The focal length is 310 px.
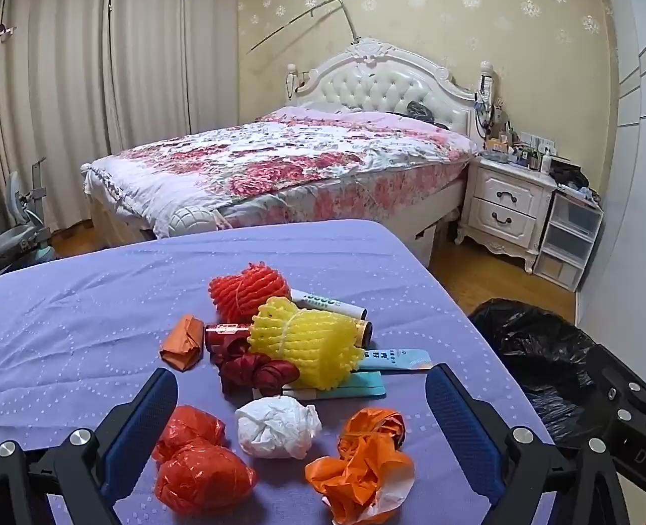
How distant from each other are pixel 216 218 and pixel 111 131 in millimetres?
2378

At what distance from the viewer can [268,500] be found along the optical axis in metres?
0.14

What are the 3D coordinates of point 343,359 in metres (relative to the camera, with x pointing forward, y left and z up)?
(0.187, -0.013, -0.060)

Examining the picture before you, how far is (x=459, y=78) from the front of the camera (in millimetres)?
1740

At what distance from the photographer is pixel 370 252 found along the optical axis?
1.267ft

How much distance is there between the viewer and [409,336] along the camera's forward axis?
257mm

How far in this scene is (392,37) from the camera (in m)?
1.90

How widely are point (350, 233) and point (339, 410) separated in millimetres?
284

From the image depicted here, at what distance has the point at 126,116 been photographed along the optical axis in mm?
2076

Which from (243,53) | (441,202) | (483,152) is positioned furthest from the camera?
(243,53)

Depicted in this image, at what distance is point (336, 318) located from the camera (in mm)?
193

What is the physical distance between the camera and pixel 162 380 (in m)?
0.09

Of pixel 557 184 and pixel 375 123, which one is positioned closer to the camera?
pixel 557 184

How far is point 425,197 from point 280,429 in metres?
1.29

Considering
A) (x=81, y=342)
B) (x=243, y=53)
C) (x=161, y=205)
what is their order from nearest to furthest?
(x=81, y=342) < (x=161, y=205) < (x=243, y=53)

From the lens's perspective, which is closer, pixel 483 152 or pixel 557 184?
pixel 557 184

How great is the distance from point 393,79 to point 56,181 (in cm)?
282.5

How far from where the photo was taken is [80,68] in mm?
1568

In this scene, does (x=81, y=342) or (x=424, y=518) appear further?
(x=81, y=342)

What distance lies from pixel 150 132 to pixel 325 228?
2.70 m

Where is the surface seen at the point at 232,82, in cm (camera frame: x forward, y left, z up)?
(276.4, 90.7, 191.7)

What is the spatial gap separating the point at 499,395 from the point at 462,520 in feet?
0.34

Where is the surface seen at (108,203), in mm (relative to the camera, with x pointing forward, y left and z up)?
(914, 773, 231)
